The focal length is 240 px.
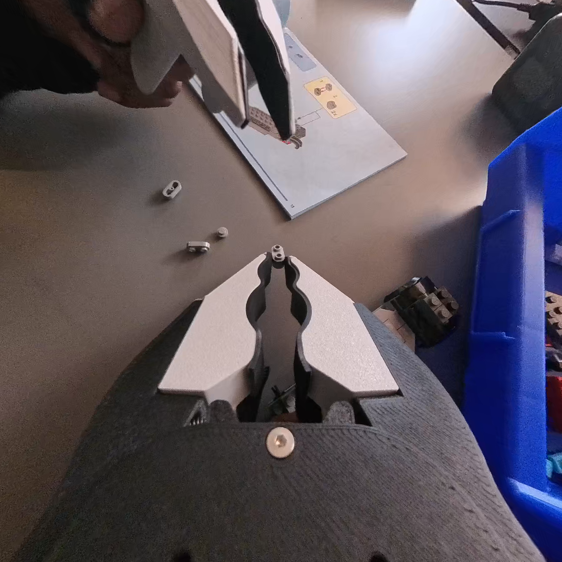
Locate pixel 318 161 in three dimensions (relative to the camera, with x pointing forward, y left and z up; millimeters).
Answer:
(200, -32, 102)

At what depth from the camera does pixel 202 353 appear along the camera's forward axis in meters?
0.07

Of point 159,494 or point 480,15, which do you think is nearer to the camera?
point 159,494

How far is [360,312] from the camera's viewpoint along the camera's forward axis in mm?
93

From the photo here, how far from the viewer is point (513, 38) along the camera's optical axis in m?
0.28

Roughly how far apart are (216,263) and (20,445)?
0.14m

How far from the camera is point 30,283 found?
0.508 feet

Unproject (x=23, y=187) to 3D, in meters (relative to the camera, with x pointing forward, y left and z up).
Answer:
(0.176, 0.192, 0.070)

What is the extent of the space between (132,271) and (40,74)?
0.503ft

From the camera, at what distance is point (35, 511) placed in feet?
0.39

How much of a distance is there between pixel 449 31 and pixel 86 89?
383 millimetres

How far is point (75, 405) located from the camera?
135mm

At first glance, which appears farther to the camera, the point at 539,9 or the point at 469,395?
the point at 539,9

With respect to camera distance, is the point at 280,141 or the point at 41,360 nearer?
the point at 41,360

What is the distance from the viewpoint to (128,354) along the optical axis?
146 millimetres

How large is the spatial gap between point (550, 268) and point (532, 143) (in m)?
0.10

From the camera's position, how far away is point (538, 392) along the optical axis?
103 millimetres

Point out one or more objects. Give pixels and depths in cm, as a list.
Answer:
- small plate (198, 246): 16.3 cm
- oval link (171, 188): 18.0 cm
- round stud (222, 232): 17.0 cm
- tabletop (76, 273): 15.9 cm
- manual (319, 170): 19.8 cm
